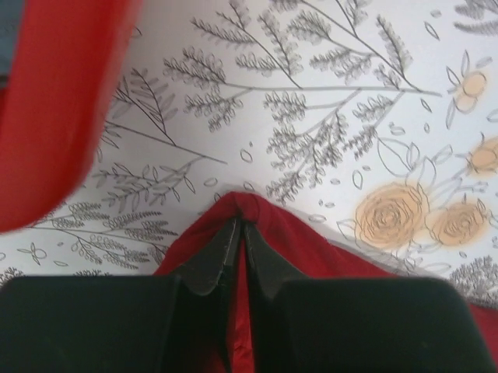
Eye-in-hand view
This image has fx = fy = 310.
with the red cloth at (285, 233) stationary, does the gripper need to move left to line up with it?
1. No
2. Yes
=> 1. No
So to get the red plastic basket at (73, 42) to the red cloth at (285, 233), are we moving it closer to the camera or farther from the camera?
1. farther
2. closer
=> 1. farther
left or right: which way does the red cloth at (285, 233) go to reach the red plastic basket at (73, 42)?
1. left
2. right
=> 1. left
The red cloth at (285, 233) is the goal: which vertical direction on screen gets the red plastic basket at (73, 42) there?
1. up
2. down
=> 2. down
